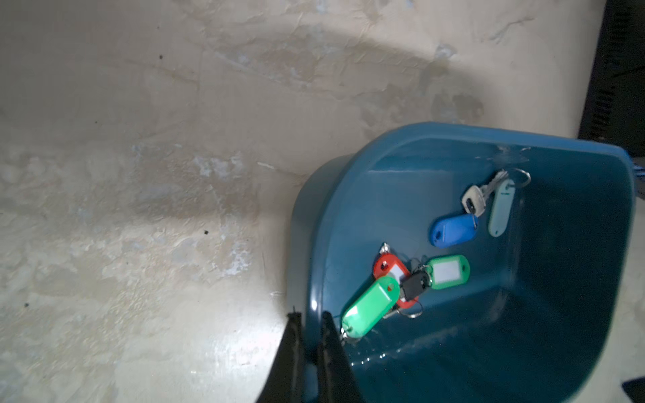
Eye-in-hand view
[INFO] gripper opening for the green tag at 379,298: 0.023 meters
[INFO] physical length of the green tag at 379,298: 0.053 meters
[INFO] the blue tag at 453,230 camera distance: 0.192 meters
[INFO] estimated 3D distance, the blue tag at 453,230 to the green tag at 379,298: 0.086 meters
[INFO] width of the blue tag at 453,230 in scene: 0.024 meters
